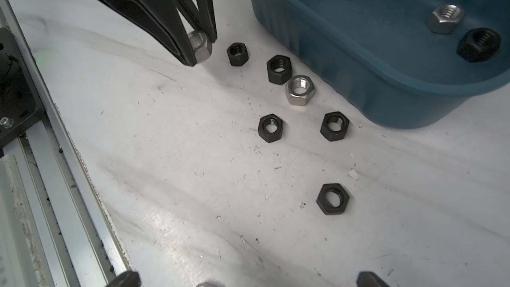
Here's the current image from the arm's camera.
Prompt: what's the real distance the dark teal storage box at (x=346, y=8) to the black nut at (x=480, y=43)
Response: 12.2 centimeters

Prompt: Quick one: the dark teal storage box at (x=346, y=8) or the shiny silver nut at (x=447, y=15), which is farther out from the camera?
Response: The dark teal storage box

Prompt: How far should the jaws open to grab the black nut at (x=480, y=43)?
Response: 2.8 centimeters

